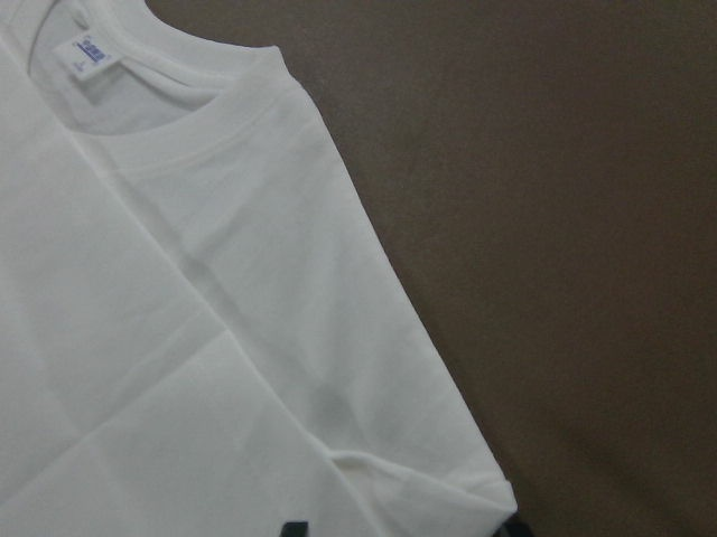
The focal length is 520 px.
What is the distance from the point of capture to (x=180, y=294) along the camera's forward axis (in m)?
0.20

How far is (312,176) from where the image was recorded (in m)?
0.21

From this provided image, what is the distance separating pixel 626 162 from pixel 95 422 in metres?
0.22

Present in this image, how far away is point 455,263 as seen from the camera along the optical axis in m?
0.19

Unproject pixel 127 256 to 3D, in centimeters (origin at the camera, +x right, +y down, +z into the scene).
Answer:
(-9.6, -0.4, 21.3)

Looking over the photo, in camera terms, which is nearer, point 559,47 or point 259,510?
point 259,510

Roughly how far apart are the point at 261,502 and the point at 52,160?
0.18 m

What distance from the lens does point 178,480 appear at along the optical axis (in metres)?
0.18

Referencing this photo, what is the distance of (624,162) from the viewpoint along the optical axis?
0.19m

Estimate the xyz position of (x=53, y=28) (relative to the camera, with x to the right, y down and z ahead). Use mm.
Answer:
(-163, -127, 275)

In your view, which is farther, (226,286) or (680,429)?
(226,286)

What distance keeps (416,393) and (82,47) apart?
241 mm

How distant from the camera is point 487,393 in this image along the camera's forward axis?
0.17 meters

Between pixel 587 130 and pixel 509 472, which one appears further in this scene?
pixel 587 130

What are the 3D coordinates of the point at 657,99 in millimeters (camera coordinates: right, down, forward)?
(116, -65, 201)

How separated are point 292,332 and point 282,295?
1.5 cm

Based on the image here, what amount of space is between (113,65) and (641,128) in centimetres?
24.2

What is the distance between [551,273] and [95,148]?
0.21 meters

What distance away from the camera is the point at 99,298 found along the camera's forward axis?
208mm

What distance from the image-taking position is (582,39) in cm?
21.8

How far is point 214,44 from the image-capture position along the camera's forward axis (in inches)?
9.87

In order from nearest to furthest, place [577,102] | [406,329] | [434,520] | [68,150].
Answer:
[434,520]
[406,329]
[577,102]
[68,150]

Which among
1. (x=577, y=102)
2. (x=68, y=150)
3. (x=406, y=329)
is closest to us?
(x=406, y=329)
